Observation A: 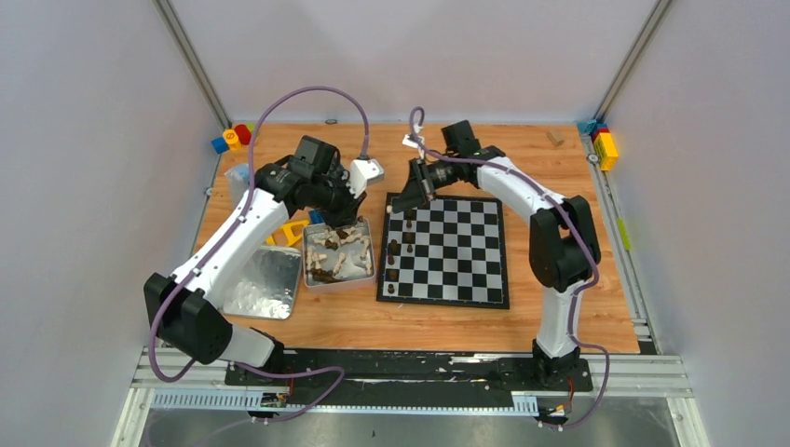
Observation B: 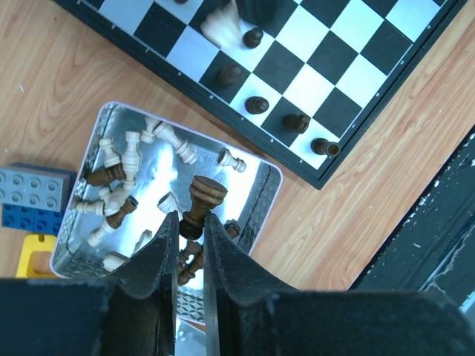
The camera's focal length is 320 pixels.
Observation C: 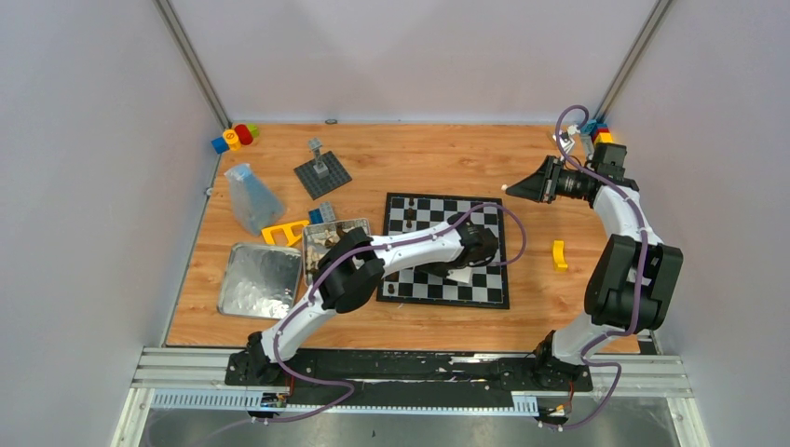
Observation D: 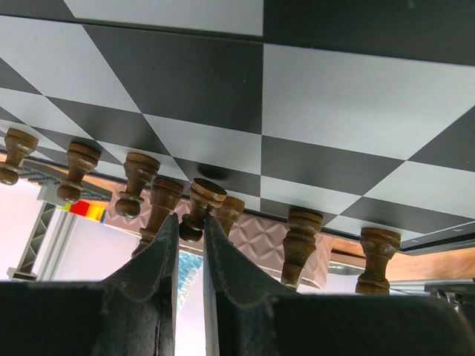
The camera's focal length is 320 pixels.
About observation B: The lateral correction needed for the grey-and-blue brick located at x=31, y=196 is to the left.
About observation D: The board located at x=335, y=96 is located 10 cm from the end effector's fingertips.
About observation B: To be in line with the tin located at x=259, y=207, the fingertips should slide 6 cm right.
